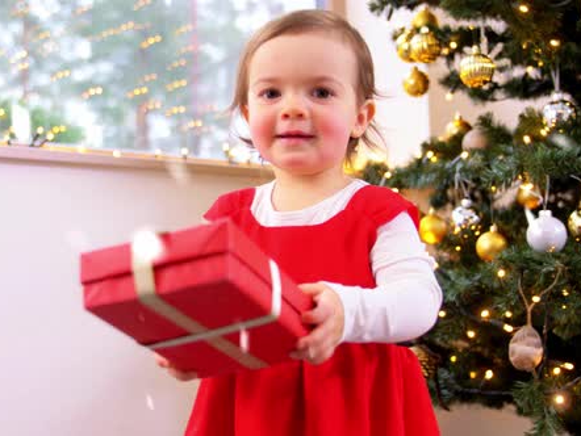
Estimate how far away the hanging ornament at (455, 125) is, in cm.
191.5
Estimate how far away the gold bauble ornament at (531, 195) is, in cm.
160.8
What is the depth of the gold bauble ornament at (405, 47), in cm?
175.2
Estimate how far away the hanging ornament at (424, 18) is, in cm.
177.6
